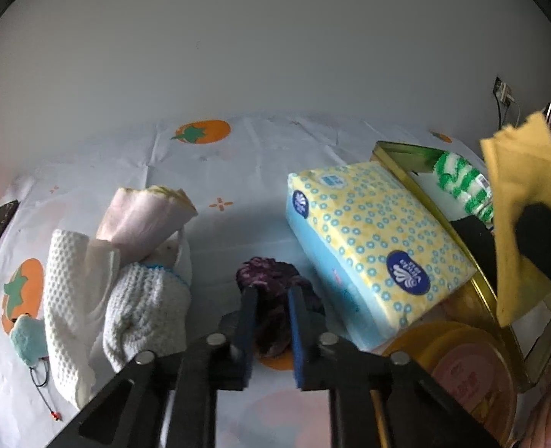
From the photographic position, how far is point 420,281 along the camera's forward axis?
0.343ft

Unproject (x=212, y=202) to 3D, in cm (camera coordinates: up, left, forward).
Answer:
(2.1, 6.0, 21.5)

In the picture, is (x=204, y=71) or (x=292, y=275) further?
(x=204, y=71)

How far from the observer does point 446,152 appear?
0.25 meters

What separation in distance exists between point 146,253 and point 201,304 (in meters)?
0.05

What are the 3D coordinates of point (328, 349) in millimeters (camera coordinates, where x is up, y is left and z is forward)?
(-42, -18, 70)

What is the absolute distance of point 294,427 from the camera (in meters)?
0.09

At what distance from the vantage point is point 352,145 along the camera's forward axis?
1.107 feet

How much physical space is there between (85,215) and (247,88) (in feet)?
1.02

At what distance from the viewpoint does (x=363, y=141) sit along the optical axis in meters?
0.36

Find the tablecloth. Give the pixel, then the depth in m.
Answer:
[241, 173], 0.253 m

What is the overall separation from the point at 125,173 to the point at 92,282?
201mm

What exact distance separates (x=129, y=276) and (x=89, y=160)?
298mm

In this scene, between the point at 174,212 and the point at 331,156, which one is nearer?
the point at 174,212

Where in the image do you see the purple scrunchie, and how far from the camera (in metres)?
[268,284], 0.122 metres

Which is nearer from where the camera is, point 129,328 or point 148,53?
point 129,328

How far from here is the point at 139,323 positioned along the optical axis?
8.5 cm

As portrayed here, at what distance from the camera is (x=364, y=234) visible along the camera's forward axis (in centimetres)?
12.5

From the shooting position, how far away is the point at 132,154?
0.904 feet
